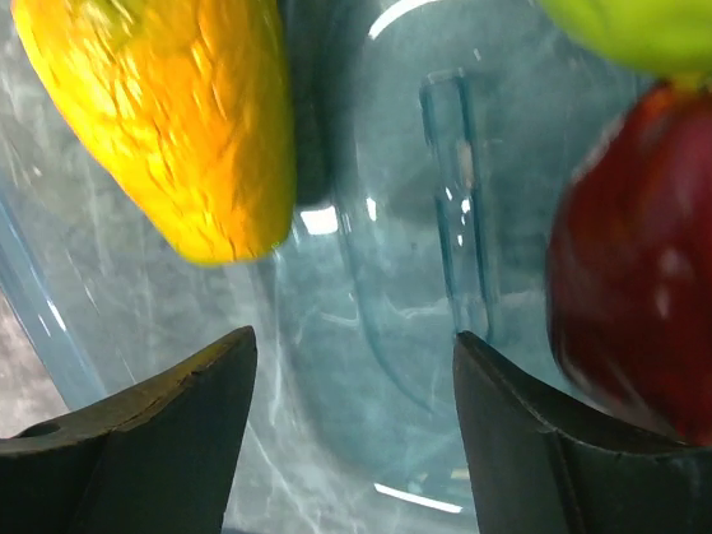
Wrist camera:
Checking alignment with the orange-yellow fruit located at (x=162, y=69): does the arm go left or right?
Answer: Left.
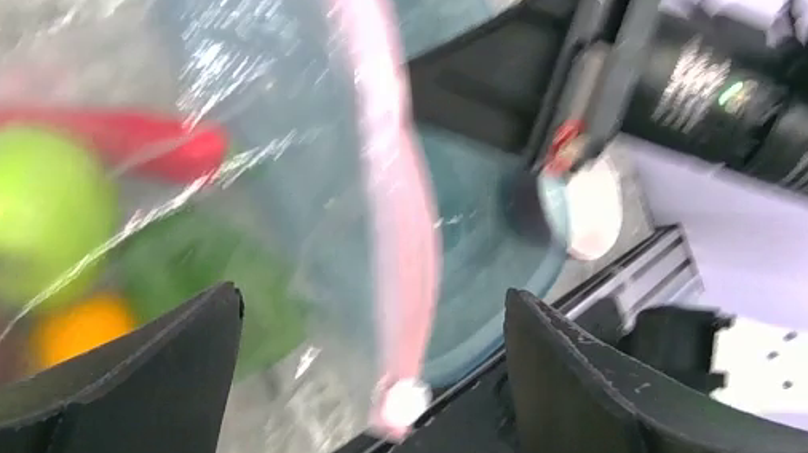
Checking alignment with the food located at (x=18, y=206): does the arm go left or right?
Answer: Left.
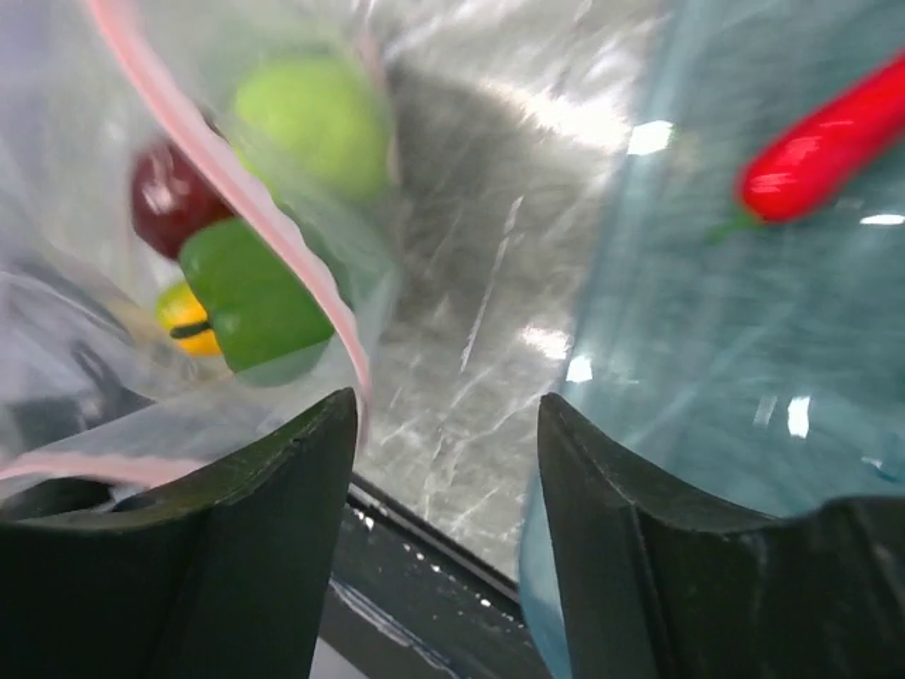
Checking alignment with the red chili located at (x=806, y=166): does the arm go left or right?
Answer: Right.
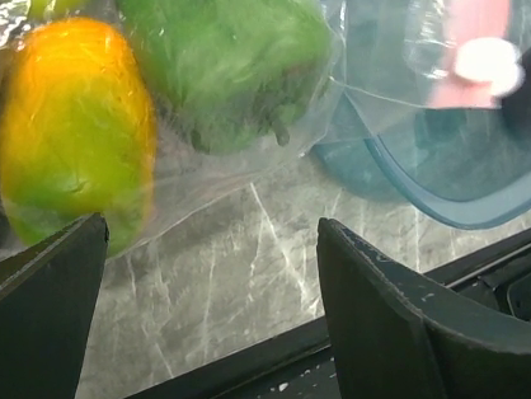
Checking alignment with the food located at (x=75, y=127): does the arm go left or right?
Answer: Left.
